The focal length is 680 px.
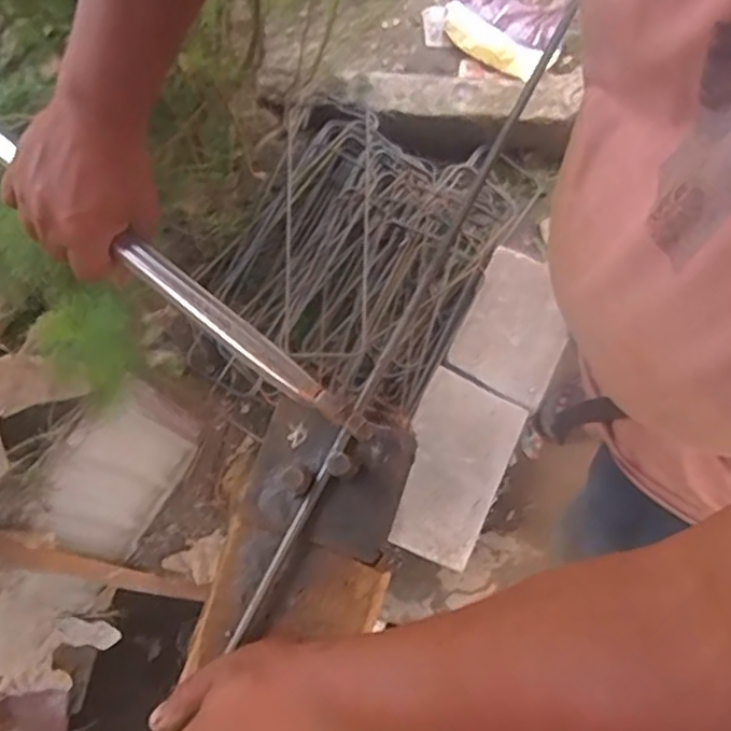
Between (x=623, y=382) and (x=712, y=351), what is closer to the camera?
(x=712, y=351)

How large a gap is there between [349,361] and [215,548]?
437mm

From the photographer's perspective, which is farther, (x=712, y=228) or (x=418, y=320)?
(x=418, y=320)

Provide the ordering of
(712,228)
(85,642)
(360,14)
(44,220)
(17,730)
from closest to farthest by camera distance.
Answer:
(712,228), (44,220), (17,730), (85,642), (360,14)

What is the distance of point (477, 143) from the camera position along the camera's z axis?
137.8 centimetres

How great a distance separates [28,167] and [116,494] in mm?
868

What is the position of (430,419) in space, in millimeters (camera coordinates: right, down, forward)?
(124, 103, 1287)

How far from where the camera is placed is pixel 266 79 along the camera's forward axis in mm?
1360

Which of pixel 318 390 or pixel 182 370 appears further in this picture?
pixel 182 370

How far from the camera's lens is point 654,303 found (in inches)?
12.69

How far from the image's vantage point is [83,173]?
440 millimetres

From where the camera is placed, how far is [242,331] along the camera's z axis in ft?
1.48

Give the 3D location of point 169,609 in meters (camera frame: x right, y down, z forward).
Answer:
(-0.509, 0.637, 1.753)

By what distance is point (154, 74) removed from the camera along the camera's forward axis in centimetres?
43.9

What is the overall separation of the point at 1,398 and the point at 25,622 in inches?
17.33

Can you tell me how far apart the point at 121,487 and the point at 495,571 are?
2.321ft

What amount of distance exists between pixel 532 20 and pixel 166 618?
1.66m

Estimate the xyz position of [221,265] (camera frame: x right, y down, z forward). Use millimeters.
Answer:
(-277, -191, 1337)

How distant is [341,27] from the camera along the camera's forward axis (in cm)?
144.3

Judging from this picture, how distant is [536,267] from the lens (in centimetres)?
128.3

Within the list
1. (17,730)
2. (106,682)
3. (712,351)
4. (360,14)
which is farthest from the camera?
(106,682)

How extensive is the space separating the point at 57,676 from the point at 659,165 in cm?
130.3

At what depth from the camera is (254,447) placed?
1.37 m
